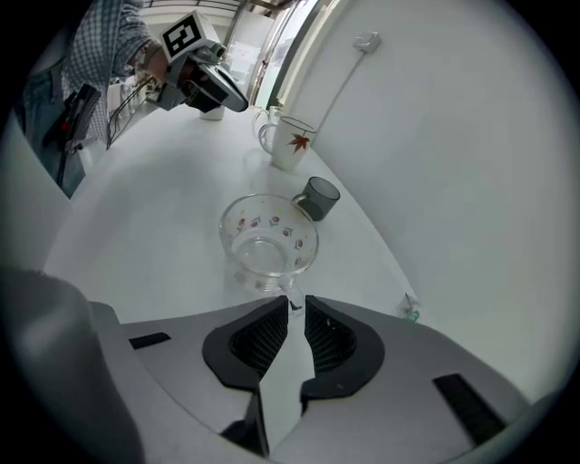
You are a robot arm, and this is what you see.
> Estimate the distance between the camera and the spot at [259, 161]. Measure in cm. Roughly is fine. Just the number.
27
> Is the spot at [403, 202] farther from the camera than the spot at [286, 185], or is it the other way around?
spot at [403, 202]
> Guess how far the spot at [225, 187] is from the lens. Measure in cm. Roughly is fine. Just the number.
19
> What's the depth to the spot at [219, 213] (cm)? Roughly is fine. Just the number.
16
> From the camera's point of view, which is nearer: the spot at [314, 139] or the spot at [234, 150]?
spot at [234, 150]
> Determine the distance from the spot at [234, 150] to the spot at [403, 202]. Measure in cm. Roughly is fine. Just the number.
46
